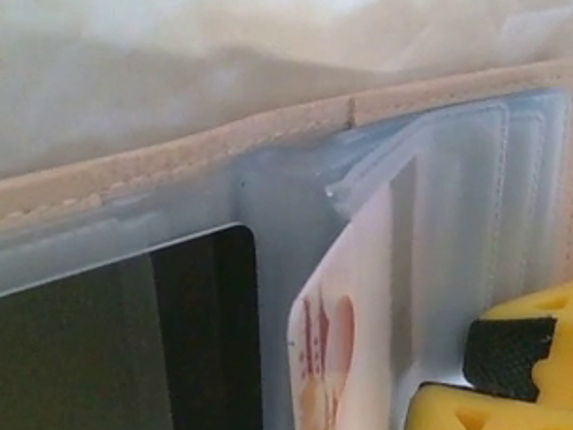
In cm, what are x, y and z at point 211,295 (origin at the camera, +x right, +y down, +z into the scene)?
(-1.0, 1.1, 10.2)

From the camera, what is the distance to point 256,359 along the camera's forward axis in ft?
0.359

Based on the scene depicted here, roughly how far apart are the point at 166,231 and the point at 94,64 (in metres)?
0.022

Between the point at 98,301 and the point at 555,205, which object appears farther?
the point at 555,205

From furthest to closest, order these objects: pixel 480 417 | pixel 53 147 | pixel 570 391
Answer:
pixel 570 391, pixel 480 417, pixel 53 147

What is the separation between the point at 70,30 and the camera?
3.28 inches

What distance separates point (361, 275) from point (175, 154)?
0.032 metres

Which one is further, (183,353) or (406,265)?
(406,265)

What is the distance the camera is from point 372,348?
114 millimetres

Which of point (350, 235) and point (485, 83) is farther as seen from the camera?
point (485, 83)

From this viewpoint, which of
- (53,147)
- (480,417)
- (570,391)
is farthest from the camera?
(570,391)

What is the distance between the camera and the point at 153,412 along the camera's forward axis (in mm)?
100

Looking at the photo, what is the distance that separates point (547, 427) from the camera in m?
0.099

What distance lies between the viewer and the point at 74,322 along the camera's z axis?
90mm

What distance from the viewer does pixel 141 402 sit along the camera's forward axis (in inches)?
3.89

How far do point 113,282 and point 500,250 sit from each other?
0.258 feet

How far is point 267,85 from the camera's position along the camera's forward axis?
0.331 ft

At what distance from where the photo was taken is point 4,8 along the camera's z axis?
7.9 cm

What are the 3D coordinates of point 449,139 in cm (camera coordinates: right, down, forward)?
(2.7, -1.2, 12.5)

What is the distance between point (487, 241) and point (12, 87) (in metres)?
0.089

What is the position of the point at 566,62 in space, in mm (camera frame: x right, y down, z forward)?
(52, -28, 140)

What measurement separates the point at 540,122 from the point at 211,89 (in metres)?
0.071
